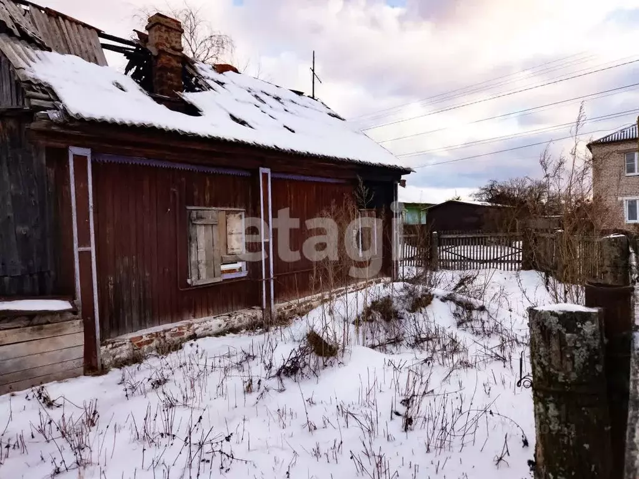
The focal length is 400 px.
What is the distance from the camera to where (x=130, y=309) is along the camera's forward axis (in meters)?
5.56

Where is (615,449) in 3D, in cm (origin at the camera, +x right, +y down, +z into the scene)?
(106, 76, 145)

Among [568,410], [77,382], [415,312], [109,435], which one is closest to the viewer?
[568,410]

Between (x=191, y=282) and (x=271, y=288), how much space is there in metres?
1.54

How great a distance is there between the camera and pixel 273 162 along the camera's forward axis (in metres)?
7.20

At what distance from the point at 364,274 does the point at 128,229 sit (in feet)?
17.5

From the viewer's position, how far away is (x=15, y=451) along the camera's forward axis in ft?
10.8

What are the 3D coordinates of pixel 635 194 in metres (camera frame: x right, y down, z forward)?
(17.96, -2.57, 22.97)

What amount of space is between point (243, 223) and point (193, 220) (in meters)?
0.98

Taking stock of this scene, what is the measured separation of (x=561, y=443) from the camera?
4.69 ft

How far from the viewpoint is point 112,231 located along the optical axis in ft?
17.6

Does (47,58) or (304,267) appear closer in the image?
(47,58)

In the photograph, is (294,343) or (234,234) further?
(234,234)

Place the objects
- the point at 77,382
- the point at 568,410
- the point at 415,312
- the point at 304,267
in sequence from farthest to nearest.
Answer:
1. the point at 304,267
2. the point at 415,312
3. the point at 77,382
4. the point at 568,410

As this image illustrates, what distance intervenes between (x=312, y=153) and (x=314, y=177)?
96cm

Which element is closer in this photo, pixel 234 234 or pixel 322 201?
pixel 234 234

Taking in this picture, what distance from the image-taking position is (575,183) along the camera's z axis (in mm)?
5859

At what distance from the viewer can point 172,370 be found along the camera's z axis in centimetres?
486

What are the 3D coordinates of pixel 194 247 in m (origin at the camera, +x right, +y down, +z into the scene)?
(-1.95, 0.12, 6.29)

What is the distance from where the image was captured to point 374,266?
973 centimetres

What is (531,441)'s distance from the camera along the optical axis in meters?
3.06

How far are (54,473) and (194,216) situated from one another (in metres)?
3.91

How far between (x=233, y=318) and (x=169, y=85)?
406 centimetres
